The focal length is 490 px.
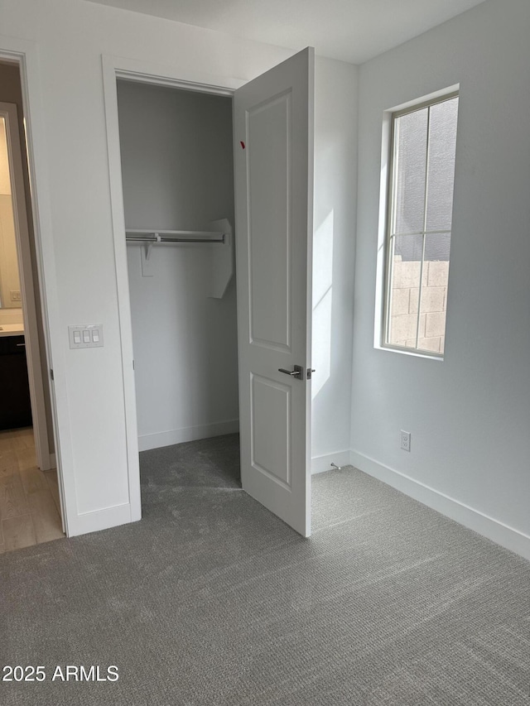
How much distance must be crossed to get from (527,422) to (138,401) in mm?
2648

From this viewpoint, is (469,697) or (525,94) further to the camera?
(525,94)

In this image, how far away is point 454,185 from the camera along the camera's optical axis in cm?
251

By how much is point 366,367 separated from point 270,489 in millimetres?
1022

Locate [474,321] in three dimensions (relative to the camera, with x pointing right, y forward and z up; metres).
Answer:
(1.06, 2.47, 0.16)

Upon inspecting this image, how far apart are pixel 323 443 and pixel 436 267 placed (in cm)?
137

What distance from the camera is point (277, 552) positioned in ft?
7.95

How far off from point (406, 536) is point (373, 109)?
2.45 metres

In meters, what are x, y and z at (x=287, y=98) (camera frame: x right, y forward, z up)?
(0.11, 2.30, 1.19)

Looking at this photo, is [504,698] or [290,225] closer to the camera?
[504,698]

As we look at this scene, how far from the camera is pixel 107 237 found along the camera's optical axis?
2445 mm

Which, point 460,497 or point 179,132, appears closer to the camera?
point 460,497

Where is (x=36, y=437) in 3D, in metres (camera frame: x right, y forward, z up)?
(-1.61, 3.47, -0.60)

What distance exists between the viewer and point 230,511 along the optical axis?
2.84 m

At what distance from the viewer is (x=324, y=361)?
321 cm

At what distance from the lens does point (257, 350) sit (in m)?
2.75

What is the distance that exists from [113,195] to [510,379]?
212 cm

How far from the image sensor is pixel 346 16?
2.42m

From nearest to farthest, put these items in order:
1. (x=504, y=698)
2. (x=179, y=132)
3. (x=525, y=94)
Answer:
(x=504, y=698), (x=525, y=94), (x=179, y=132)

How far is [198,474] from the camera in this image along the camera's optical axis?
3332 mm

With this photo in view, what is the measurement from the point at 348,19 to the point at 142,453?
307cm

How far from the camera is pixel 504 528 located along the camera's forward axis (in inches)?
95.7

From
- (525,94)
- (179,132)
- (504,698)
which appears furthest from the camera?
(179,132)
